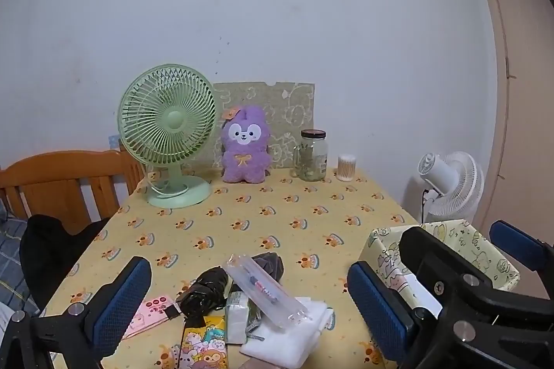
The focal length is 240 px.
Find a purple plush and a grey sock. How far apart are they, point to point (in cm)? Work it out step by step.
Purple plush: at (245, 148), depth ≈ 64.4 cm
Grey sock: at (271, 263), depth ≈ 29.5 cm
Offset in the image plane ≈ 21.0 cm
Depth offset = 64.4 - 29.5 = 34.9 cm
Distance = √(offset in the image plane² + depth offset²) = √(21.0² + 34.9²) = 40.7 cm
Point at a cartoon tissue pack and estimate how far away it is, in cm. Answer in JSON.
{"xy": [205, 347], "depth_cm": 20.8}
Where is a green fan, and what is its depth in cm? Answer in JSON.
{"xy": [168, 129], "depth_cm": 43.4}
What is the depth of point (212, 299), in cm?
26.7
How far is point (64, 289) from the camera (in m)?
0.28
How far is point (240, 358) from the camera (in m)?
0.22
